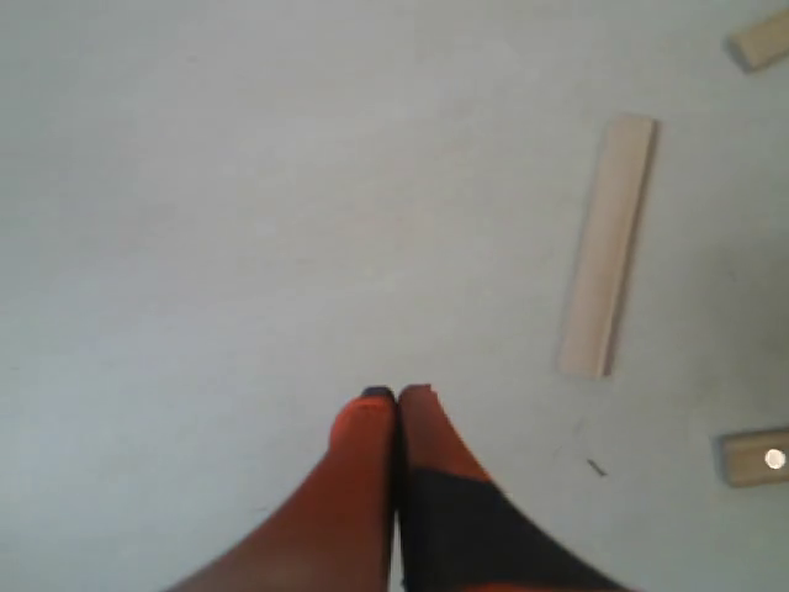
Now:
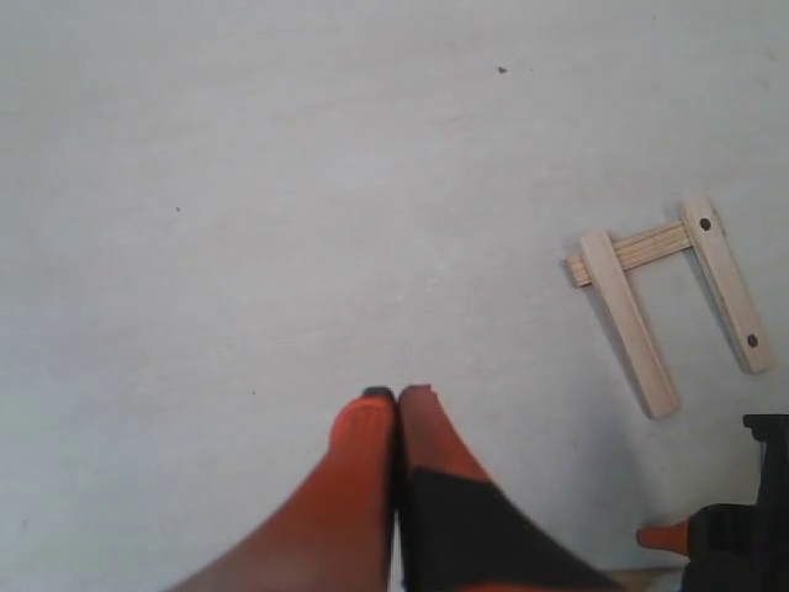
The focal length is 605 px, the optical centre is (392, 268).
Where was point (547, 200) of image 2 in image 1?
out of view
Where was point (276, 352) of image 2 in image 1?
[313, 207]
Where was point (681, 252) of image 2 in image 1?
out of view
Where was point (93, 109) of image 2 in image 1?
out of view
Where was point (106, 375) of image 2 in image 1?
[125, 261]
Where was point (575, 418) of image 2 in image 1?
[729, 235]
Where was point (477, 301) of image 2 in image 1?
[571, 98]
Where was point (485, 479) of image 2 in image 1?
on the gripper
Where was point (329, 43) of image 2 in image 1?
out of view
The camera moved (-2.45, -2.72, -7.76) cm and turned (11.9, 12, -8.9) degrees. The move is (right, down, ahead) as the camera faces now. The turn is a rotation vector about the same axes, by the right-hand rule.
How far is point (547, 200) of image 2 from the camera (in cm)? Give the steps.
Same point in image 1: out of view, so can't triangulate
Estimated depth ≈ 38.0 cm
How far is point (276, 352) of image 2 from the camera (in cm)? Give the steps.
Same point in image 1: (313, 207)
Lens distortion: small
Corrected for the turn = (313, 207) rotated by (-11.9, -12, 8.9) degrees = (180, 311)
Parallax in x = 180 − 276 = -96 px
Pixels from centre = 180 − 392 = -212 px
Depth = (focal length × move right − pixels from centre × move ahead) / parallax = (605 × (-2.45) − (-212) × (-7.76)) / (-96) = (-1482.25 − 1645.12) / (-96) = -3127.37 / (-96) = 32.6 cm
